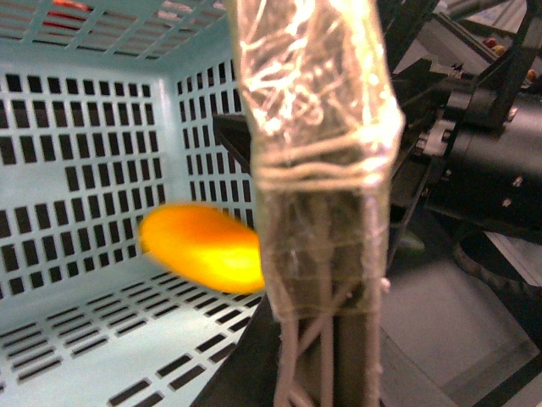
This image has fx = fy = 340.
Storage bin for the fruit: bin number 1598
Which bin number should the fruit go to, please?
Bin number 1598

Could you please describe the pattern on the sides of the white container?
Rows of rectangular slots

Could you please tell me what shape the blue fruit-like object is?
It's orange-yellow, not blue, and oblong

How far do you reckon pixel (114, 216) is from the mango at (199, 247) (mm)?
The distance is about 106 millimetres.

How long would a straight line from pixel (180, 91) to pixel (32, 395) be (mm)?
Estimated: 259 millimetres.

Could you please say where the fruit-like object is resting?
It is inside the white container.

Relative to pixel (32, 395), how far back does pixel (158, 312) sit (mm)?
Roughly 72 millimetres.

